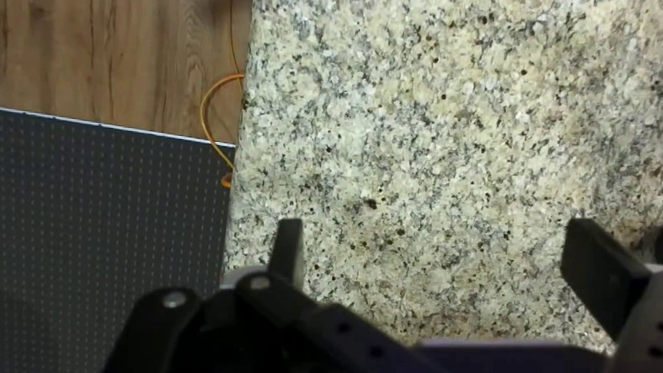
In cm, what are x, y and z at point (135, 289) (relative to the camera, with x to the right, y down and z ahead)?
(-56.7, 29.9, 141.5)

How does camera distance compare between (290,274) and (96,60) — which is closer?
(290,274)

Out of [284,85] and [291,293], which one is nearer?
[291,293]

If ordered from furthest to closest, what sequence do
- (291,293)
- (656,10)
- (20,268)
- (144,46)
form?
(20,268), (144,46), (656,10), (291,293)

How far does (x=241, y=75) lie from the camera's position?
124.5 cm

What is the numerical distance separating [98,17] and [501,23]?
1.105m

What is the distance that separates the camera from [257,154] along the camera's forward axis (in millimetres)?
447

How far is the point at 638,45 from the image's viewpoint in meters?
0.425

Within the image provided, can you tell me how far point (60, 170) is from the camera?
131.1 cm

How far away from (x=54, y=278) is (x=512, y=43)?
141.9 centimetres

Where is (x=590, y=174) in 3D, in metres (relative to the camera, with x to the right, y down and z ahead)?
(0.250, -0.012, 0.459)

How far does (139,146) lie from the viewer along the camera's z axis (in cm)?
129.7

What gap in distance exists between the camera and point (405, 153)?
45.0 centimetres

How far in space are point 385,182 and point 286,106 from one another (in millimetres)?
116

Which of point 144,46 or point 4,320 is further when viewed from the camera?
point 4,320

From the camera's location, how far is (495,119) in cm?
44.2

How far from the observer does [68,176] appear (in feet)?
4.318

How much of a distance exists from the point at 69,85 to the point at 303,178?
105.5cm

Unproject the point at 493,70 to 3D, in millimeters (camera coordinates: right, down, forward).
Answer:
(145, -104, 429)

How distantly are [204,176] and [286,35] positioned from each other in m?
0.957

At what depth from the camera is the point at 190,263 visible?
4.564 feet

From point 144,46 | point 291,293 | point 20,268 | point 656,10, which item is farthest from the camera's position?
point 20,268

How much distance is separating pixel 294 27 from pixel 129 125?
1.002 meters
